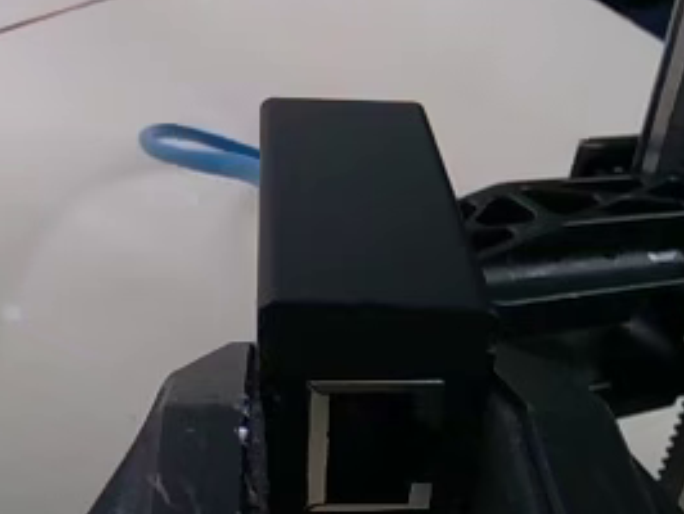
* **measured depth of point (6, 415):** 23.6 cm
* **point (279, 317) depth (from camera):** 8.5 cm
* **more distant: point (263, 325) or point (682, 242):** point (682, 242)
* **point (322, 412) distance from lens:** 8.8 cm
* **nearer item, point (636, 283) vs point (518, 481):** point (518, 481)
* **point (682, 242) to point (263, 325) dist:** 7.7 cm
